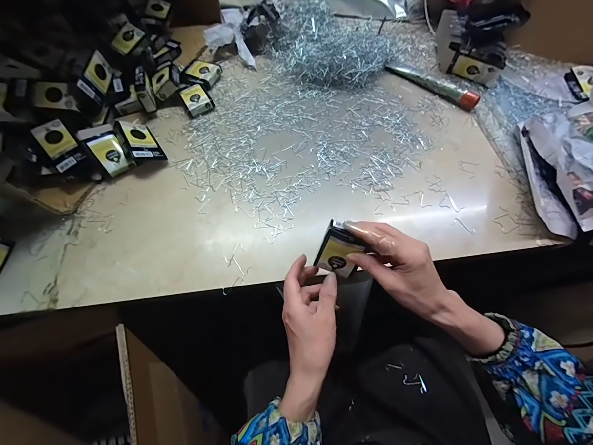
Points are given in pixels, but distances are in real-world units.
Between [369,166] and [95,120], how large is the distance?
0.51 meters

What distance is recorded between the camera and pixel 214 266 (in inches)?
15.48

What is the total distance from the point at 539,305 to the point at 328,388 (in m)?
0.59

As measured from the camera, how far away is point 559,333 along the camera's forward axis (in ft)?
2.06

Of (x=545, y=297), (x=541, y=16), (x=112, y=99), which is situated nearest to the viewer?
(x=112, y=99)

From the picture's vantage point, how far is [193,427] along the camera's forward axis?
1.629 feet

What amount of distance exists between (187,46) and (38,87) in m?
0.33

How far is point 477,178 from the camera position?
0.46 m

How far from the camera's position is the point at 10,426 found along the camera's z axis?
1.606 feet

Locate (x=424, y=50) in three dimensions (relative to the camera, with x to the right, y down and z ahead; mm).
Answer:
(308, -411, 619)

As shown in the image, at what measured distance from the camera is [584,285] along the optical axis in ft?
1.90

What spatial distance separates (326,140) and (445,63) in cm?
33.9

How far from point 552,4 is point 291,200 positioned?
0.69 m

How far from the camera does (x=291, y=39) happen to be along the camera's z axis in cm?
57.1

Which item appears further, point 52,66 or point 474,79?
point 474,79

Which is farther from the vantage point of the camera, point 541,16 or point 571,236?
point 541,16

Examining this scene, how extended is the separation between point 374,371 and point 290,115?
532mm

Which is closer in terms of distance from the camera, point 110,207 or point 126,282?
point 126,282

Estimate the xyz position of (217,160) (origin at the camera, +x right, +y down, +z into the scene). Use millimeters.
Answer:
(-149, -115, 484)

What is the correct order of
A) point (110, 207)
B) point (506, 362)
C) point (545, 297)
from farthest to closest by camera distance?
point (545, 297), point (110, 207), point (506, 362)

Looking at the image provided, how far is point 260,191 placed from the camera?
45.4cm

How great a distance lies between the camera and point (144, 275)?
1.280 feet

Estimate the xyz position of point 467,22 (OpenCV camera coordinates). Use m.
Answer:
(0.337, -0.393, 0.507)
